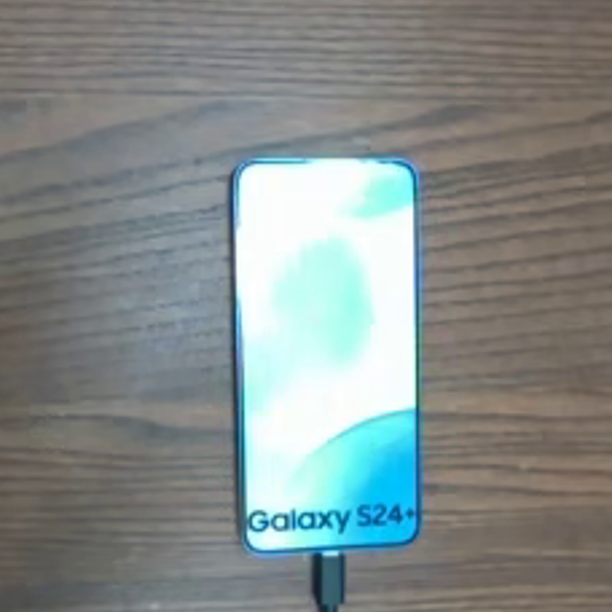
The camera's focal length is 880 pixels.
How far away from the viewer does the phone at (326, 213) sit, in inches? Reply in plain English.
Relative to the camera, the phone at (326, 213) sits at a depth of 13.6 inches.
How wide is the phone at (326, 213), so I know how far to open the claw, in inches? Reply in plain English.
The width across the phone at (326, 213) works out to 2.9 inches.
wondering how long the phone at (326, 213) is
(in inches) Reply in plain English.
The length of the phone at (326, 213) is about 6.2 inches.
